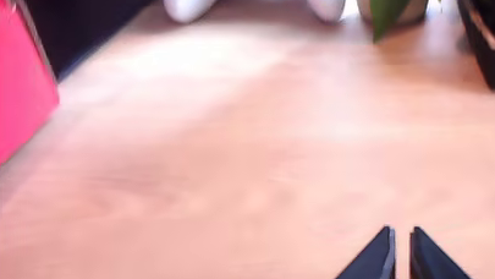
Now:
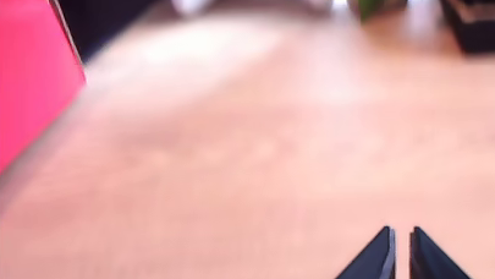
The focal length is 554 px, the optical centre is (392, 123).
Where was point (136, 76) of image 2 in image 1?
[118, 94]
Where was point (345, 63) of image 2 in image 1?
[354, 88]
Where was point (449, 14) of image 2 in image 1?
[473, 36]
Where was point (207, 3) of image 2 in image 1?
[203, 8]
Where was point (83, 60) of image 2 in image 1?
[59, 76]
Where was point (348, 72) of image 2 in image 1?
[358, 101]
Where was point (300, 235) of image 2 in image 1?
out of view
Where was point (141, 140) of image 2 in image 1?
[116, 177]
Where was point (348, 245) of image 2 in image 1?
out of view
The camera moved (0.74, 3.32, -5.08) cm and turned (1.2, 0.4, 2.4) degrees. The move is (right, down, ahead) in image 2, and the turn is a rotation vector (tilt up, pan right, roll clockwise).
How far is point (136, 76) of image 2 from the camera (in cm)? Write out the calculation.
Same point in image 1: (118, 94)
Lens distortion: small
With the camera's turn undone = (118, 94) rotated by (-1.2, -0.4, -2.4) degrees = (113, 117)
Shift in y = 117 - 76 = 41 px
Pixels from centre = 117 - 123 = -6 px
Depth = (focal length · move down - pixels from centre · move ahead) / shift = (554 · 3.32 - (-6) · (-5.08)) / 41 = (1839.28 - 30.48) / 41 = 1808.8 / 41 = 44.1 cm
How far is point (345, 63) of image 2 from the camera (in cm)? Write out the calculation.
Same point in image 1: (354, 88)
Lens distortion: small
With the camera's turn undone = (354, 88) rotated by (-1.2, -0.4, -2.4) degrees = (349, 101)
Shift in y = 101 - 63 = 38 px
Pixels from centre = 101 - 123 = -22 px
Depth = (focal length · move down - pixels from centre · move ahead) / shift = (554 · 3.32 - (-22) · (-5.08)) / 38 = (1839.28 - 111.76) / 38 = 1727.52 / 38 = 45.5 cm
